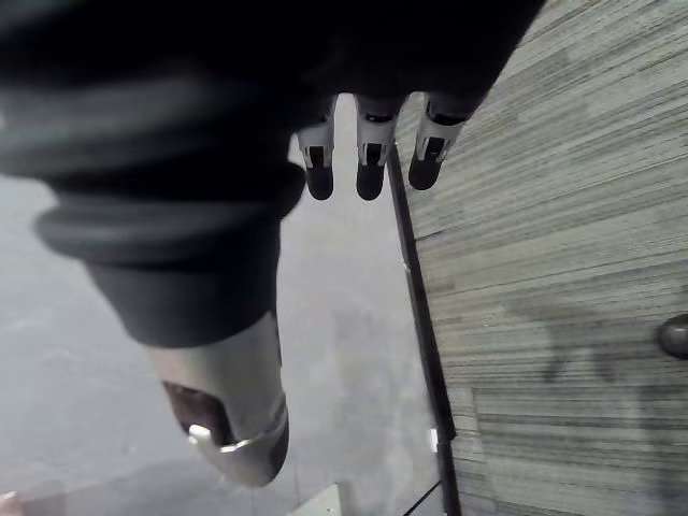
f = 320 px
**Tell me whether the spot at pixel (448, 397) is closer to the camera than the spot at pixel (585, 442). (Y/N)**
N.

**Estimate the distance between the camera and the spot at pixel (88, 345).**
About 11.3 in.

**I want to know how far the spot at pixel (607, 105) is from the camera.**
About 21.5 in.

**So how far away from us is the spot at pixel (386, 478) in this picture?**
About 20.1 in.

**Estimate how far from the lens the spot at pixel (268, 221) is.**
About 2.4 in.

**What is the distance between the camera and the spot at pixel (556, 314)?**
About 22.2 in.

